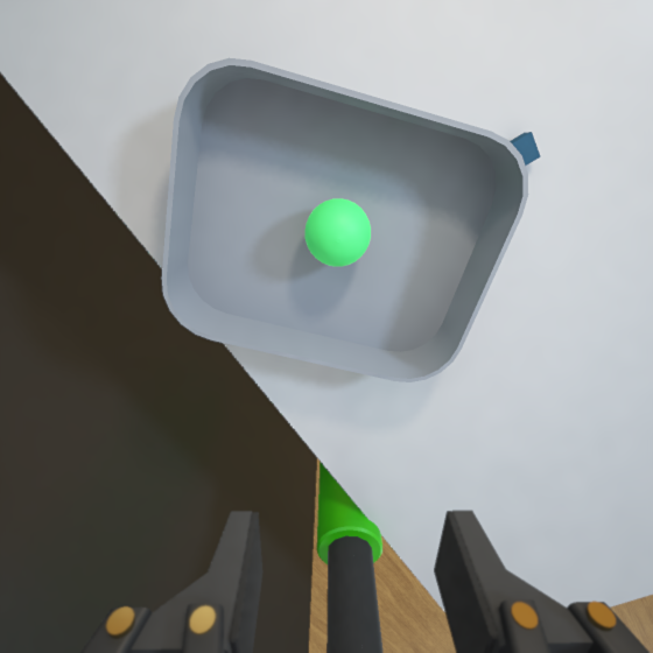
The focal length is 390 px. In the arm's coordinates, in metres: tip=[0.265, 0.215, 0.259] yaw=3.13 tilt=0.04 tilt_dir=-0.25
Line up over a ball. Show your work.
Ball: at (337, 232)
Going straight down, the gripper lands at: (336, 257)
Gap right in the picture ≈ -0.001 m
Gap up in the picture ≈ 0.035 m
Picture right, in the arm's axes = (cos(yaw), sin(yaw)) = (cos(3.13), sin(3.13)) = (-1.000, 0.012)
Picture up, in the arm's axes = (-sin(yaw), cos(yaw)) = (-0.012, -1.000)
Move = gap right × picture right + gap up × picture up = -0.001 × (-1.000, 0.012) + 0.035 × (-0.012, -1.000) = (0.001, -0.035) m
Goal = tip + move = (0.265, 0.215) + (0.001, -0.035) = (0.266, 0.180) m
Distance to move = √(0.001² + (-0.035)²) = 0.035 m
Lined up before moving (within 0.02 m)? 0.035 ≥ 0.02, so no
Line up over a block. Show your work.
Block: at (526, 147)
Going straight down, the gripper lands at: (336, 257)
Gap right in the picture ≈ 0.153 m
Gap up in the picture ≈ 0.099 m
Picture right, in the arm's axes = (cos(yaw), sin(yaw)) = (cos(3.13), sin(3.13)) = (-1.000, 0.012)
Picture up, in the arm's axes = (-sin(yaw), cos(yaw)) = (-0.012, -1.000)
Move = gap right × picture right + gap up × picture up = 0.153 × (-1.000, 0.012) + 0.099 × (-0.012, -1.000) = (-0.154, -0.097) m
Goal = tip + move = (0.265, 0.215) + (-0.154, -0.097) = (0.111, 0.118) m
Distance to move = √((-0.154)² + (-0.097)²) = 0.182 m
Lined up before moving (within 0.02 m)? 0.182 ≥ 0.02, so no
